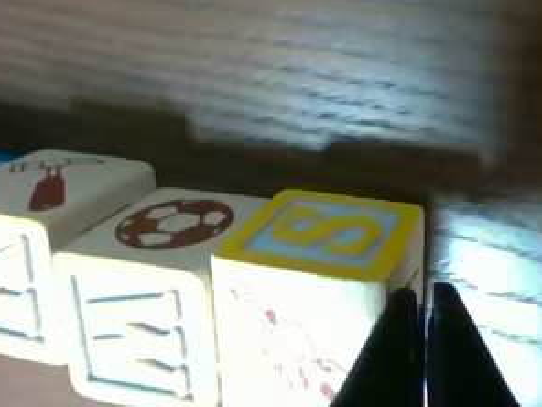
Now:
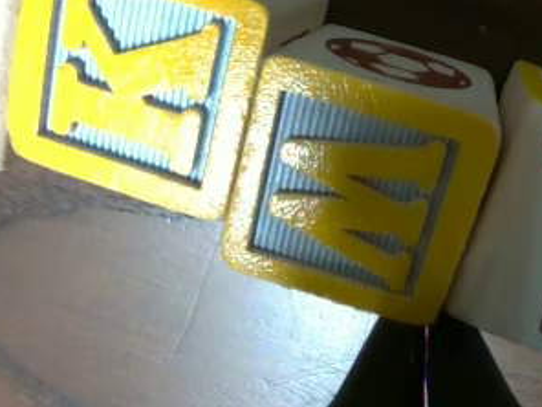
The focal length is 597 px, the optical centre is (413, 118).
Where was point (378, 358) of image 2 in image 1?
on the gripper
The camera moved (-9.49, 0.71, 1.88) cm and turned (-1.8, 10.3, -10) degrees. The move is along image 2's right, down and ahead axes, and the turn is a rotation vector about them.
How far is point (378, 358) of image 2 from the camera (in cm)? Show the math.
In image 1: it moves with the camera, so can't triangulate
Estimated depth ≈ 7.1 cm
